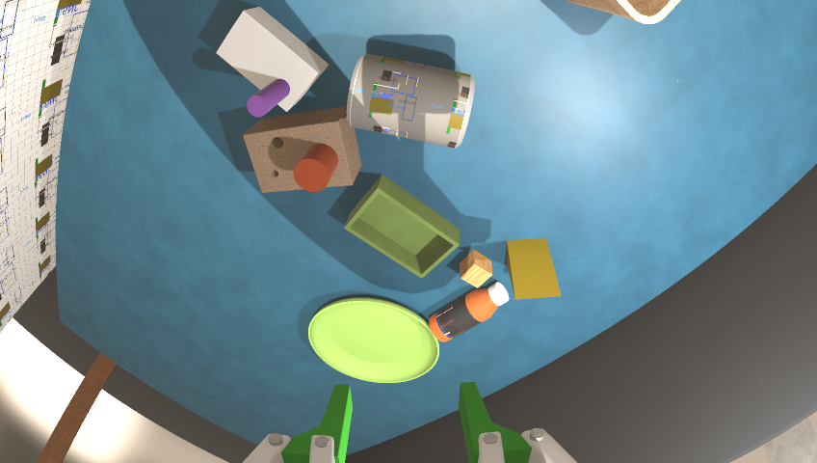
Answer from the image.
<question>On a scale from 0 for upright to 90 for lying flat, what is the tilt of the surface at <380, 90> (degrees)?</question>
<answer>66</answer>
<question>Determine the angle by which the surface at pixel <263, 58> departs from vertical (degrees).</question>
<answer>90</answer>
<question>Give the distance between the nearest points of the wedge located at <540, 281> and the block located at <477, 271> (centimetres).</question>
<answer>2.1</answer>
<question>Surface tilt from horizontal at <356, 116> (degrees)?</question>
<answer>23</answer>
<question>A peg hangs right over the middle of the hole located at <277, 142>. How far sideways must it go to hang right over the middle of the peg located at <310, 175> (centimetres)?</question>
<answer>5.1</answer>
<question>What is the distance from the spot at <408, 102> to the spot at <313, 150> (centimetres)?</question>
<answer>10.8</answer>
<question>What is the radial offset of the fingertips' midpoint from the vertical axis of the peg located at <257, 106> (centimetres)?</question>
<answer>16.3</answer>
